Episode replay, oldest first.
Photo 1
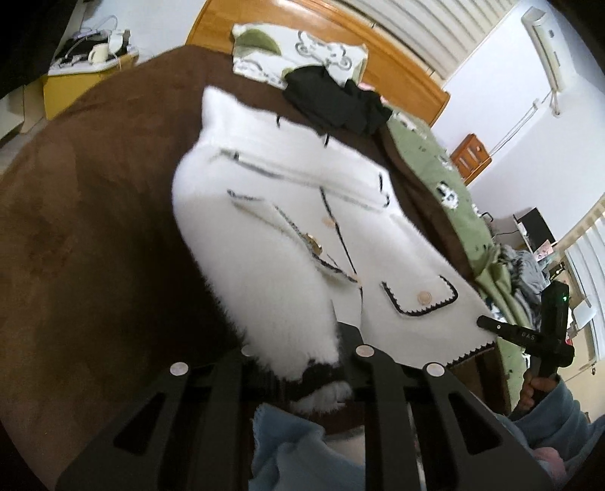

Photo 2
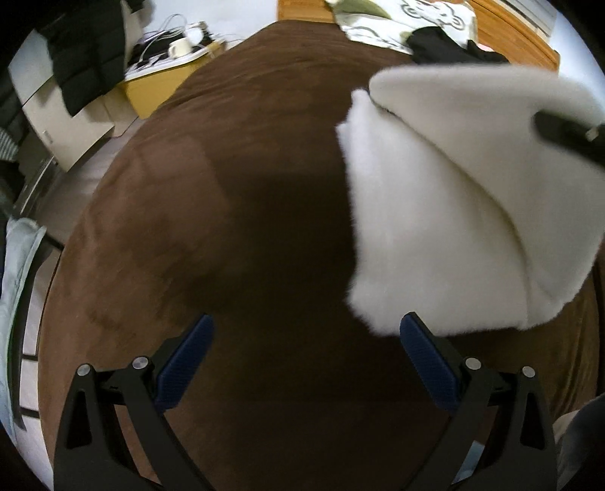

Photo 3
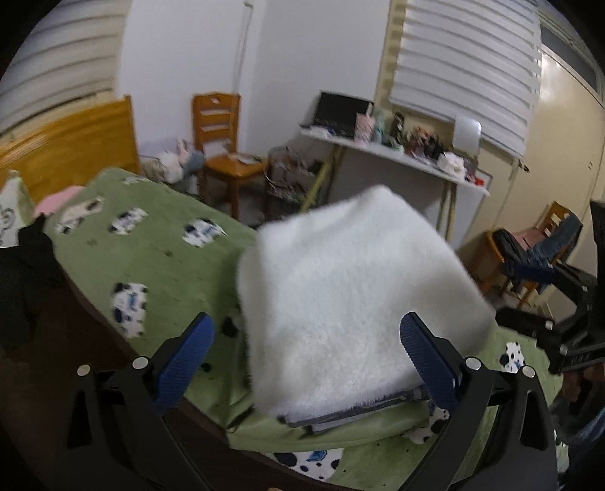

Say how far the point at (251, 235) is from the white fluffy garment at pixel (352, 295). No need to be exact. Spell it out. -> Thirty-eight centimetres
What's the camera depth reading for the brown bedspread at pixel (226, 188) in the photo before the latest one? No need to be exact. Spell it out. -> Nineteen centimetres
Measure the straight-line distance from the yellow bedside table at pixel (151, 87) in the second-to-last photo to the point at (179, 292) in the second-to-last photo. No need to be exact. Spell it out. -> One hundred twenty-two centimetres
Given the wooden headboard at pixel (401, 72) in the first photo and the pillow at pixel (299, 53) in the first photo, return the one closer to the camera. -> The pillow
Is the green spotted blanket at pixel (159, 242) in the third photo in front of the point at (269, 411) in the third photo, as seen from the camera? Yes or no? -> No
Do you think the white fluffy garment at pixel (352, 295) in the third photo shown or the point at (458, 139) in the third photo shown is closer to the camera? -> The white fluffy garment at pixel (352, 295) in the third photo shown
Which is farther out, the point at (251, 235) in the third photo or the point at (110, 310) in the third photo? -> The point at (251, 235) in the third photo
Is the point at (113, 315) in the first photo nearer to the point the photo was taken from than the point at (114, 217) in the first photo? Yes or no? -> Yes
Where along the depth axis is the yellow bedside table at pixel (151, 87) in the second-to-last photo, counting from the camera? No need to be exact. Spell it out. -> Seventy-four centimetres
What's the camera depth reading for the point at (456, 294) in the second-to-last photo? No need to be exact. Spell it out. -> Fifteen centimetres
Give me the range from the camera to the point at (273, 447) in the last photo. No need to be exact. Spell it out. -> Twenty centimetres
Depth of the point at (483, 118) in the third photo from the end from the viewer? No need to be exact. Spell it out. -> One hundred fifteen centimetres
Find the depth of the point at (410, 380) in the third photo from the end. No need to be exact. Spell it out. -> Seven centimetres
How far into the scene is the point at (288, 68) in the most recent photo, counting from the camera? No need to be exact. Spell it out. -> One hundred twenty-five centimetres
